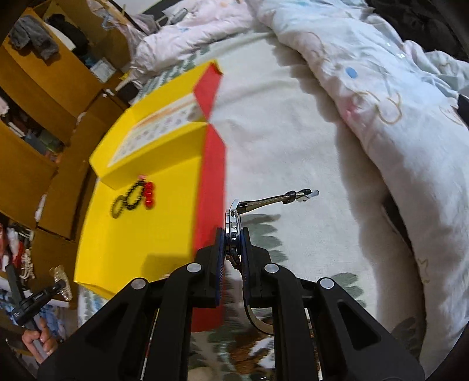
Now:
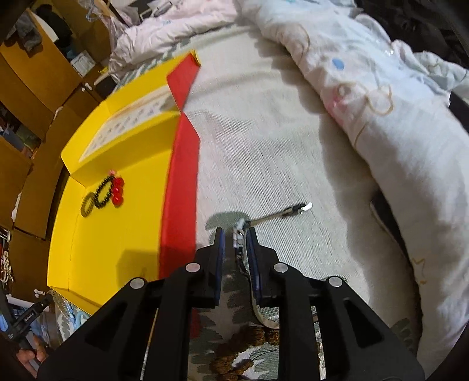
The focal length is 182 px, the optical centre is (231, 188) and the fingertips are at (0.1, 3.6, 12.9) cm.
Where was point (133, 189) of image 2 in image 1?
[164, 193]
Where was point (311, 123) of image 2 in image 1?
[328, 131]
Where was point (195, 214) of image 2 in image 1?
[224, 217]
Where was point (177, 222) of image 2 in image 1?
[207, 225]
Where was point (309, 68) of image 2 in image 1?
[325, 77]
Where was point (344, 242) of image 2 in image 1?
[356, 242]
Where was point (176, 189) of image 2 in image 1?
[205, 194]
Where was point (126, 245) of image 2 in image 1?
[157, 245]
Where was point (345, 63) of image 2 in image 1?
[358, 72]
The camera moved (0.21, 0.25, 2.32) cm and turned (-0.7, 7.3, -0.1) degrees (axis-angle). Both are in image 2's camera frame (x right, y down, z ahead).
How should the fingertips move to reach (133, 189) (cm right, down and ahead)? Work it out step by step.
Match in image 1: (164, 193)
Lens distortion: too large to triangulate
Estimated depth ≈ 25.4 cm
Right of the camera ≈ -15.3 cm
Down from the camera ≈ 0.1 cm
From the fingertips = (right, down, depth) - fingertips = (-15.3, 0.1, 25.4) - (0.1, 3.6, 12.9) = (-15.4, -3.5, 12.5) cm
Would closing now pinch that exact spot? no
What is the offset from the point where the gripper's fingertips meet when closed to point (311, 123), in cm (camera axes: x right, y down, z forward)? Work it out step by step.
Match in image 1: (328, 131)
Lens distortion: too large to triangulate
Estimated depth ≈ 20.2 cm
Right of the camera ≈ 10.1 cm
Down from the camera ≈ -8.1 cm
From the fingertips = (right, down, depth) - fingertips = (10.1, -8.1, 20.2) - (0.1, 3.6, 12.9) = (10.0, -11.7, 7.3) cm
Would closing now pinch that exact spot? no
